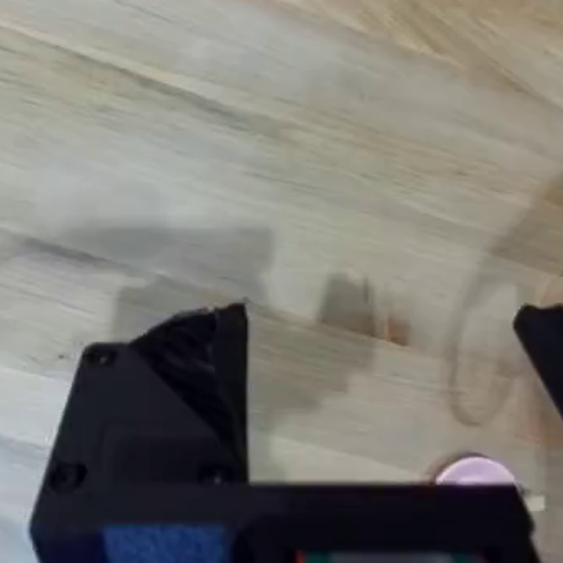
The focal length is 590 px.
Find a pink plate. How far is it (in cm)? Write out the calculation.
Location: (469, 469)
Opposite edges: (440, 471), (510, 471)
Size in the image = 510 − 440 = 70 px
Real size ≈ 5.7 cm
Depth = focal length × real size / size in the image = 590 × 5.7 / 70 = 48.0 cm
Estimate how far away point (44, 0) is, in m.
0.428
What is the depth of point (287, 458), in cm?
44.9
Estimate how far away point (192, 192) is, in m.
0.443
